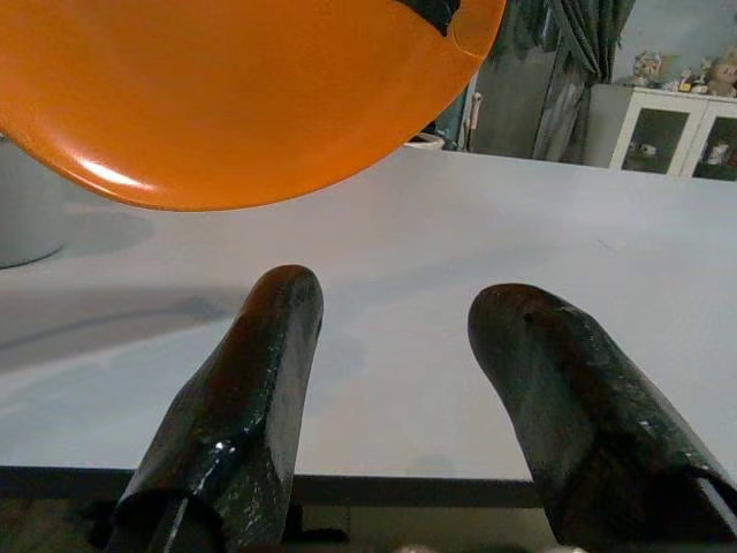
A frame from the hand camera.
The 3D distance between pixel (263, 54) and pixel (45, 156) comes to 8.9 cm.
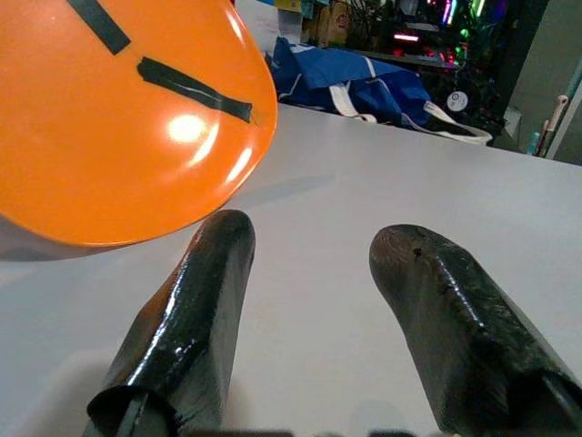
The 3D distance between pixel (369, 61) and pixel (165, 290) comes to 86.7 cm.
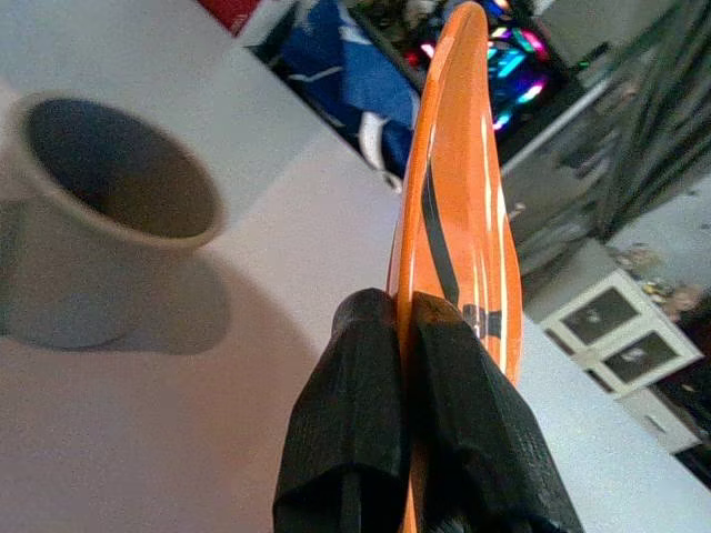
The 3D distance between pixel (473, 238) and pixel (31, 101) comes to 17.7 cm.
